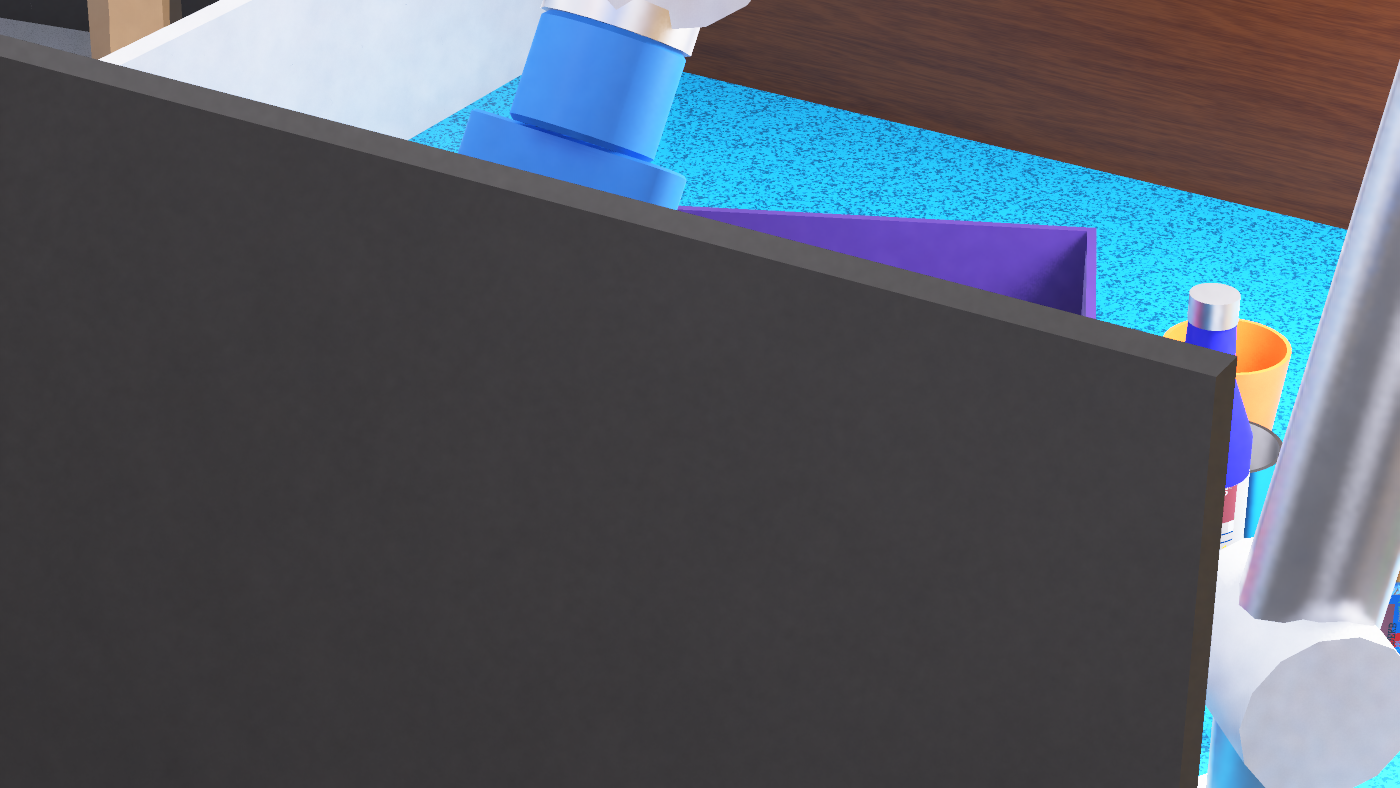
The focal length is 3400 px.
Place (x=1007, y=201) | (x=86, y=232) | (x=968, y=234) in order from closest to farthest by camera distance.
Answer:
(x=86, y=232)
(x=968, y=234)
(x=1007, y=201)

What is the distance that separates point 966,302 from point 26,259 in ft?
1.587

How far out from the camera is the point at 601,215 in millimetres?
1367

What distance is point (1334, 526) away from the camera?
1.736m

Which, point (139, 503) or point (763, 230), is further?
point (763, 230)

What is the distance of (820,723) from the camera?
141.4 cm

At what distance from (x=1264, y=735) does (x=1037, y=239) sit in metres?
0.759

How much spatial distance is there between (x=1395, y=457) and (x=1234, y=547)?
13.8 centimetres

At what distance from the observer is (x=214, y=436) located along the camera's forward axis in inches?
60.47

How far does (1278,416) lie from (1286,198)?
0.342 metres

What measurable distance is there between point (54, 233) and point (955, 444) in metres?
0.457

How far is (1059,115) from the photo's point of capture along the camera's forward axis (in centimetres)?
273.4

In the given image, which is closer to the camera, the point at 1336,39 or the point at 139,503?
the point at 139,503

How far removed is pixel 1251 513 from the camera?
2.113 metres

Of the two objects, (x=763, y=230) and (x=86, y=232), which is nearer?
(x=86, y=232)

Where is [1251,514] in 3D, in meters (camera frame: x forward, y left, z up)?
(2.113, -0.343, -0.075)

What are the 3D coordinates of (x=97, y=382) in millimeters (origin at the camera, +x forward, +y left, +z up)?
(1562, 277, 5)

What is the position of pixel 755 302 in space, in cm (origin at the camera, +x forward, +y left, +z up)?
(134.4, -2.2, 3.6)

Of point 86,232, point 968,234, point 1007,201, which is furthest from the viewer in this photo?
point 1007,201

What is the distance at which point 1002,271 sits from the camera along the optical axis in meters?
2.476

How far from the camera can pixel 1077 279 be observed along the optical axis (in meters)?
2.472

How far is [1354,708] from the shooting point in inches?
69.52

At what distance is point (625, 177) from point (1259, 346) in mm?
779
